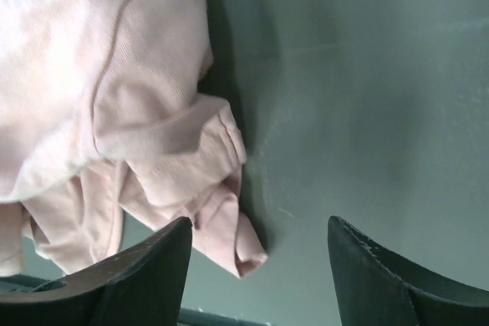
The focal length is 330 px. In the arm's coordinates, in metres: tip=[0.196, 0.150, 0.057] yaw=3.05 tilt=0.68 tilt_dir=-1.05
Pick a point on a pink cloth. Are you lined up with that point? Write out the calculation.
Pink cloth: pixel (110, 131)
Spot straight below the gripper: (295, 188)
Offset right in the picture ≈ -0.039 m
Offset up in the picture ≈ 0.046 m
Picture right, in the arm's axes = (cos(yaw), sin(yaw)) = (cos(3.05), sin(3.05)) = (-0.996, 0.091)
Picture up, in the arm's axes = (-sin(yaw), cos(yaw)) = (-0.091, -0.996)
Move = offset right * picture right + offset up * picture up = -0.039 * (-0.996, 0.091) + 0.046 * (-0.091, -0.996) = (0.035, -0.049) m
Target = tip + move = (0.196, 0.150) + (0.035, -0.049) = (0.231, 0.101) m
Length of the move = sqrt(0.035^2 + (-0.049)^2) = 0.060 m
Lined up (within 0.02 m)? 0.060 >= 0.02, so no
